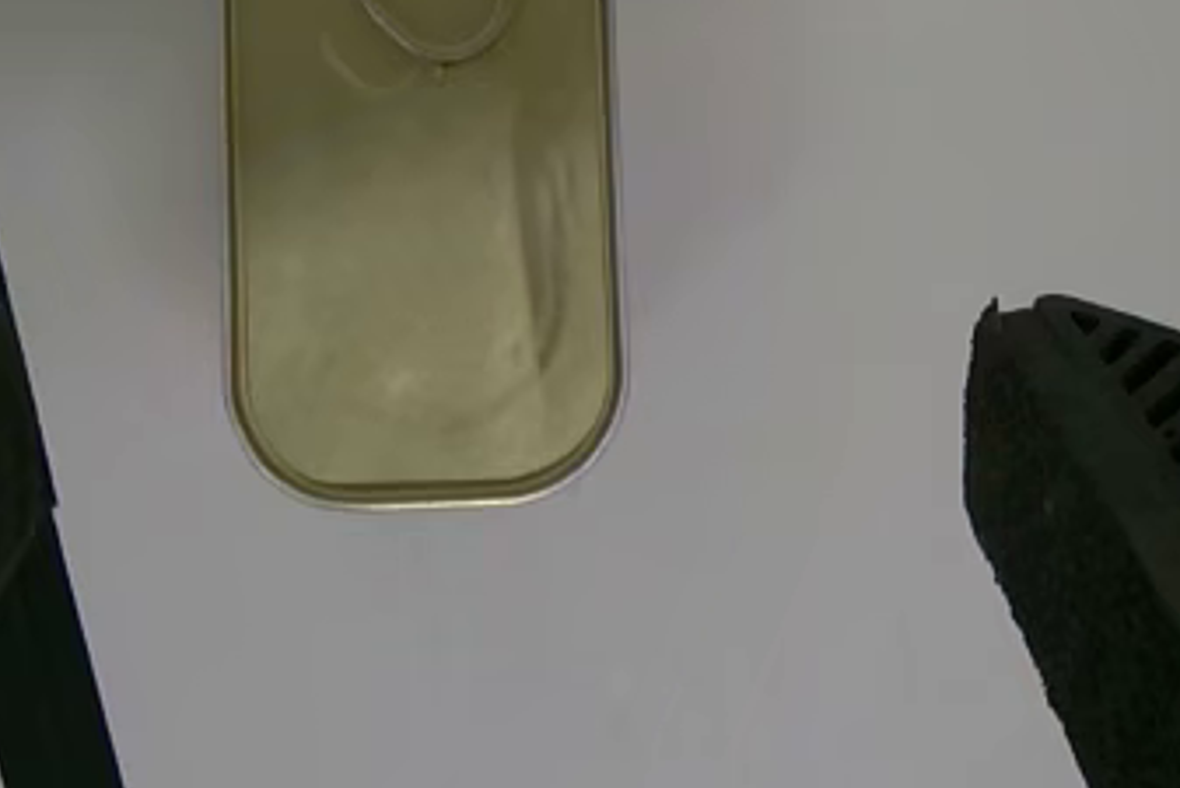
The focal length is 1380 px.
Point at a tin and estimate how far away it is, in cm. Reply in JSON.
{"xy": [421, 222], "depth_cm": 19.8}
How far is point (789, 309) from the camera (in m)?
0.252
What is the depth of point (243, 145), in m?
0.196
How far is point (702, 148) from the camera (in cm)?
25.1
